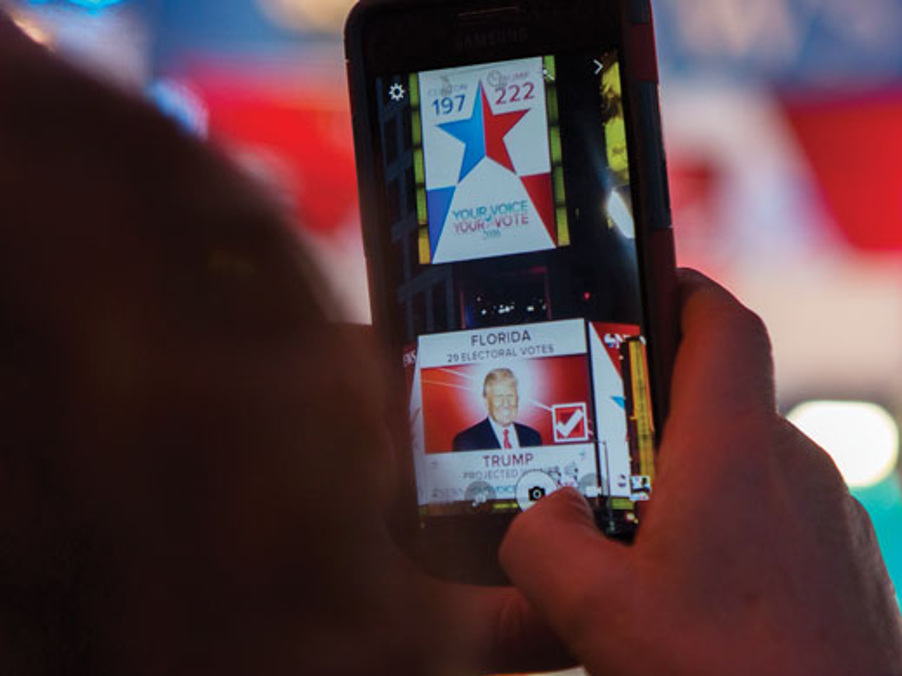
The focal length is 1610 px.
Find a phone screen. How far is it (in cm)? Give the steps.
Location: (517, 284)
Endpoints: (496, 65), (537, 499)
Size in pixels = √((537 − 496)² + (499 − 65)²) = 436 px
Actual size ≈ 11.2 cm
Distance from the camera = focal length × actual size / size in pixels = 1610 × 11.2 / 436 = 41.4 cm
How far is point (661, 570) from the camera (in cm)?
32.1
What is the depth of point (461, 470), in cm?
41.2
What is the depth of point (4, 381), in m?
0.251
